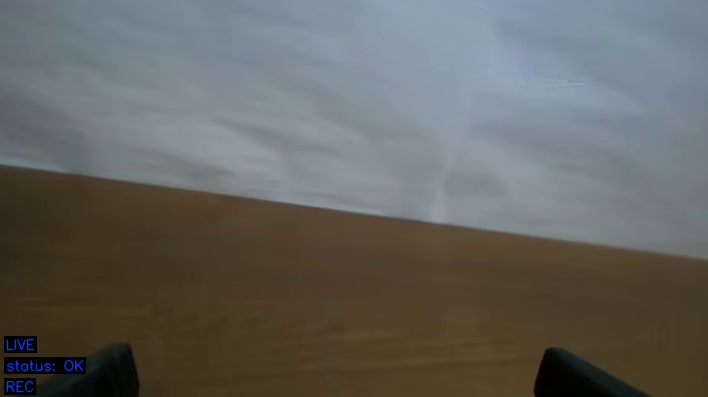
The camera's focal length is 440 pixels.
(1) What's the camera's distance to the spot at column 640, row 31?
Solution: 24.4 in
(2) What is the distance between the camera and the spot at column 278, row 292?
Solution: 19.0 in
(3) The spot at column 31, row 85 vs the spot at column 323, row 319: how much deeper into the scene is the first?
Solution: 3.7 in
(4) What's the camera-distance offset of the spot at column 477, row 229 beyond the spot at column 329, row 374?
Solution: 13.6 in
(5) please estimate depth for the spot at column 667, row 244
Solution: 31.8 in
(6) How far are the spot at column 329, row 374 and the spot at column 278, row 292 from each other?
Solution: 4.8 in
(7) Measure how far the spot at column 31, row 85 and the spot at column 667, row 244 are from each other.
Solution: 41.1 in
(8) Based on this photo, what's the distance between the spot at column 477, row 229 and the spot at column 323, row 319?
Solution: 14.8 in
